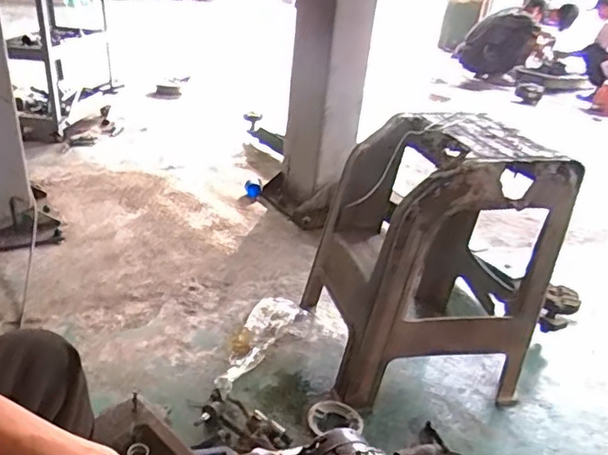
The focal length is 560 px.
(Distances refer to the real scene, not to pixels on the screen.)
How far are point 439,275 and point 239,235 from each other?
28.05 inches

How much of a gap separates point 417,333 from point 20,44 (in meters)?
2.167

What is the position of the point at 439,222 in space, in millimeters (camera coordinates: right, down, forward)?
(261, -5, 1151)

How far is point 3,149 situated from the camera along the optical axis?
1855mm

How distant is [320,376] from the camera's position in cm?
143.6

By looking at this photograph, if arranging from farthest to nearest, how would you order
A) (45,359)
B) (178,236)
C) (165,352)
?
(178,236), (165,352), (45,359)

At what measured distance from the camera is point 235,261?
6.148 ft

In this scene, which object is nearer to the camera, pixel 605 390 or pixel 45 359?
pixel 45 359

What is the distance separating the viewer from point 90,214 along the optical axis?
2.090 m

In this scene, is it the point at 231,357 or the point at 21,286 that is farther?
the point at 21,286

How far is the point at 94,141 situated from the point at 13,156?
82.5 centimetres

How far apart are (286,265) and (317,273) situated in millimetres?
369

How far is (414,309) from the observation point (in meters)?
1.881

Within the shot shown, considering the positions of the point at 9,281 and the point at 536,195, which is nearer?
the point at 536,195

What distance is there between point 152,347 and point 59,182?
120.0 centimetres

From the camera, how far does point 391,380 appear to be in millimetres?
1430

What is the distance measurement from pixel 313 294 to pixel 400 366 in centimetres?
30.9

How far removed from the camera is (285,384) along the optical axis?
4.553ft

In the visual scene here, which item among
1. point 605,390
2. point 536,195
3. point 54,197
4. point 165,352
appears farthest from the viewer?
point 54,197

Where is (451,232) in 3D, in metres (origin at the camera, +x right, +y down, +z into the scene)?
(0.425, 0.022, 1.723)

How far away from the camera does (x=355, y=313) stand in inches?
53.17

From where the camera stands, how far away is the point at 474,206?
118.4 centimetres

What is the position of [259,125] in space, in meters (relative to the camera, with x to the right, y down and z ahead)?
(-0.239, -0.505, 2.893)
